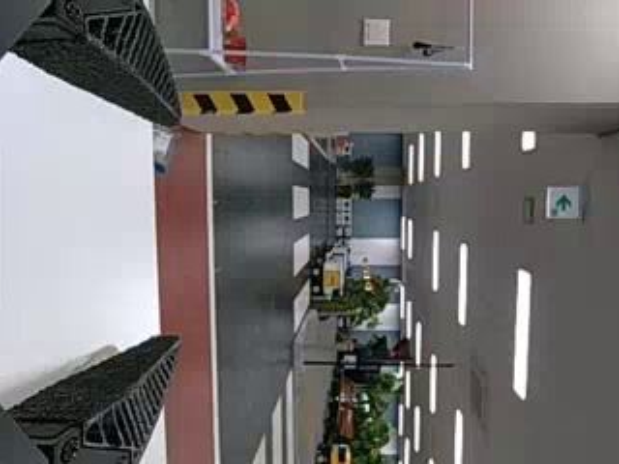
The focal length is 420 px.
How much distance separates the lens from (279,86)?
206.8cm

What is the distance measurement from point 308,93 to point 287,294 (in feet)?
14.341

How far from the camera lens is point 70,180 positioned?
1.465 feet

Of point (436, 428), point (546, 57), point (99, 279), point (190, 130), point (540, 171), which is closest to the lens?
point (99, 279)

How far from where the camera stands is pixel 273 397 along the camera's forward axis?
519.8cm

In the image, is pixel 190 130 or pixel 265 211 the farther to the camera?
pixel 265 211

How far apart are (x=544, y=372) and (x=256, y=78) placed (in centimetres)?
332.7

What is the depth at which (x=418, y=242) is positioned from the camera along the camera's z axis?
10.160 meters

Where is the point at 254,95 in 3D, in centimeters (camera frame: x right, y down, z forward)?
(-26.7, -67.2, 208.9)

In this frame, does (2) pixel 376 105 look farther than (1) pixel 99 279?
Yes

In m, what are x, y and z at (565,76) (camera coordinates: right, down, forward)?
(1.217, -0.742, 1.875)

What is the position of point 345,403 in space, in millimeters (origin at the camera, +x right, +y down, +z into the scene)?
(1013, 4775, 11626)

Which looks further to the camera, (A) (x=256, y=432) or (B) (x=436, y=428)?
(B) (x=436, y=428)

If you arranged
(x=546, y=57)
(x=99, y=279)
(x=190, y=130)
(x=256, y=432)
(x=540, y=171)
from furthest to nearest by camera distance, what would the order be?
1. (x=256, y=432)
2. (x=540, y=171)
3. (x=190, y=130)
4. (x=546, y=57)
5. (x=99, y=279)

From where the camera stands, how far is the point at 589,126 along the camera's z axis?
2.383m

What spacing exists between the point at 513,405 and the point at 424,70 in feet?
12.287

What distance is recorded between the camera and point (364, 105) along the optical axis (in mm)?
2035

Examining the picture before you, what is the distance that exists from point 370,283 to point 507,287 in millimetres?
5117

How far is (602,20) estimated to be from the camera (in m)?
1.836

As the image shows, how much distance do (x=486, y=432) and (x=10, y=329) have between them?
588.8cm

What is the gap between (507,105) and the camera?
195.3 centimetres

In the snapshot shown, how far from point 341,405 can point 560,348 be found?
9.310 metres

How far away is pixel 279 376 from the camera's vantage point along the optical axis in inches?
219.01
